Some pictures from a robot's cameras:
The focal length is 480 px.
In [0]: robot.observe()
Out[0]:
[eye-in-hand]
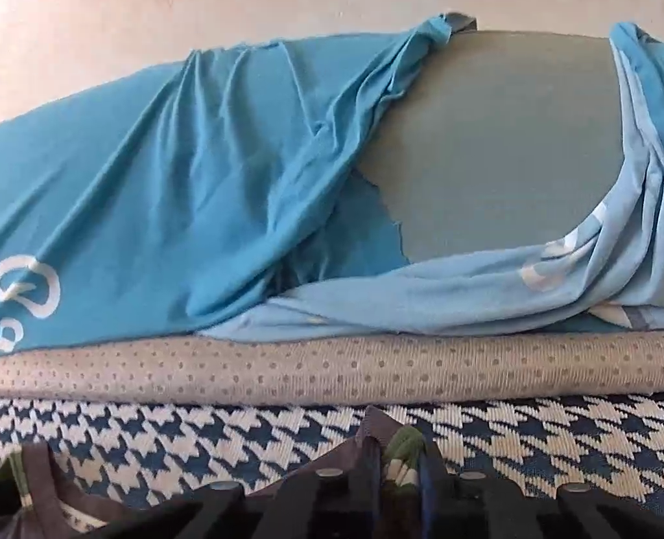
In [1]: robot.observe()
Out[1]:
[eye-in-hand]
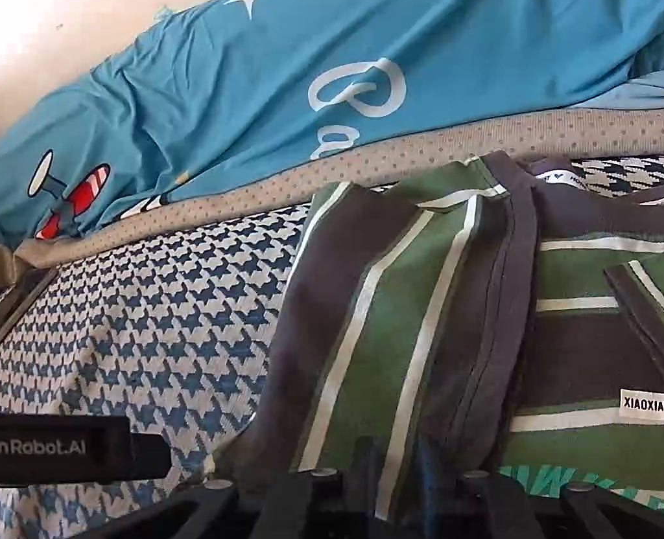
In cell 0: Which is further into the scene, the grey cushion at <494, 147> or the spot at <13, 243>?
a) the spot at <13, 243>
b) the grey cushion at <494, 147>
a

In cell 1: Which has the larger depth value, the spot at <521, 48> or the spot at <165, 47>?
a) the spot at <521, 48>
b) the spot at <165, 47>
b

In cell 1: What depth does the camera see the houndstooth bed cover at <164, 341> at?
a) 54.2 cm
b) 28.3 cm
b

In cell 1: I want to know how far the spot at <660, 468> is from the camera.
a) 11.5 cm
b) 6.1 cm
a

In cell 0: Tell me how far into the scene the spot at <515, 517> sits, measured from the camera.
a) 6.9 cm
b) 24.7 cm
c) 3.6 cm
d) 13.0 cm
a

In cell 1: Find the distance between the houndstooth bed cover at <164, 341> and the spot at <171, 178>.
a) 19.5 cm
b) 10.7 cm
a

